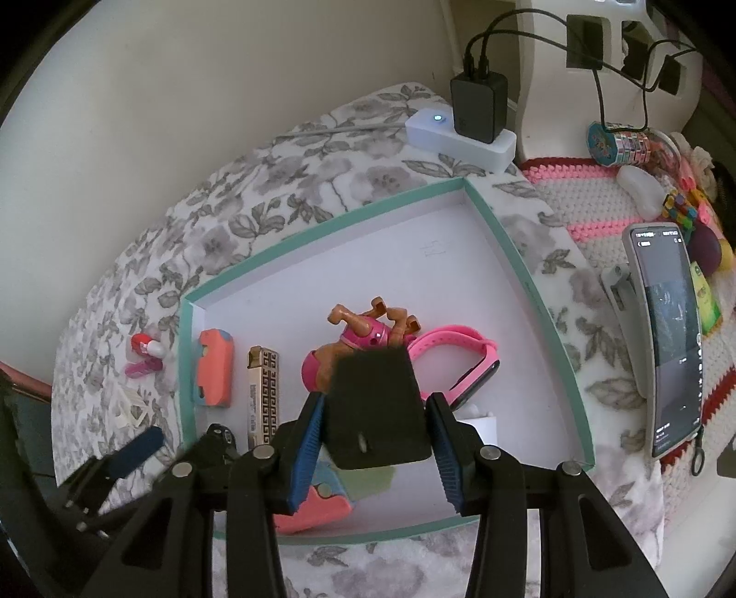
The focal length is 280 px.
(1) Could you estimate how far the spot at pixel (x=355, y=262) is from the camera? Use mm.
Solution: about 232 millimeters
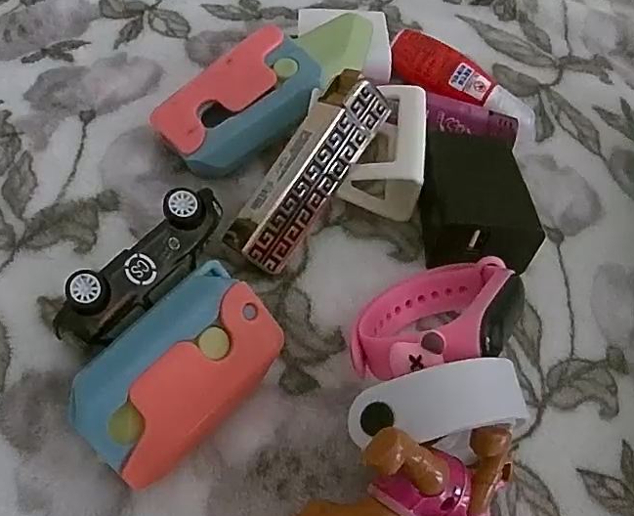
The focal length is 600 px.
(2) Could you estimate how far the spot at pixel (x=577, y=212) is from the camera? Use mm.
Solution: about 260 millimeters
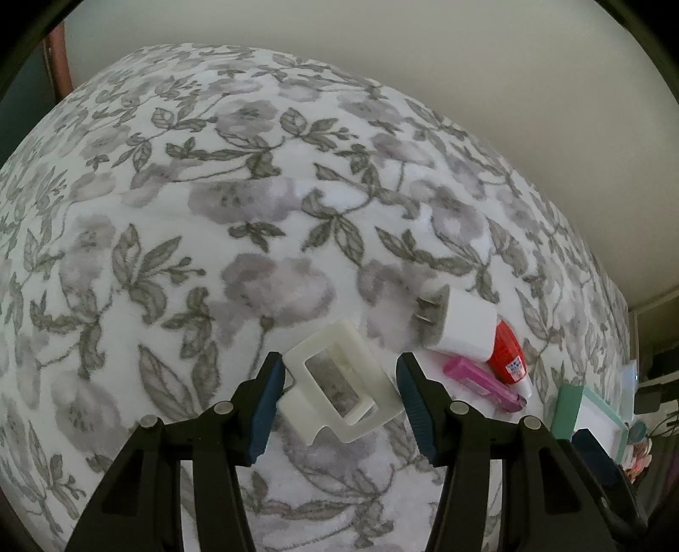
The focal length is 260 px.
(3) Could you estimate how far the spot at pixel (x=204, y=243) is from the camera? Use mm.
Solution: about 152 millimeters
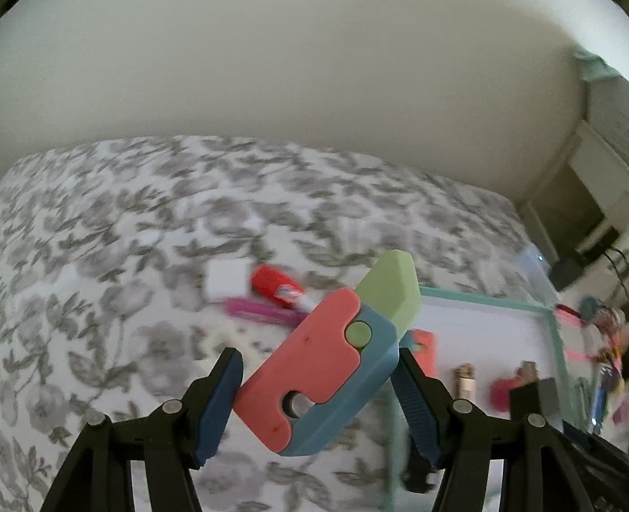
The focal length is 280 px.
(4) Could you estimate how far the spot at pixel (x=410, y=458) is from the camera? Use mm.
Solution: about 186 millimeters
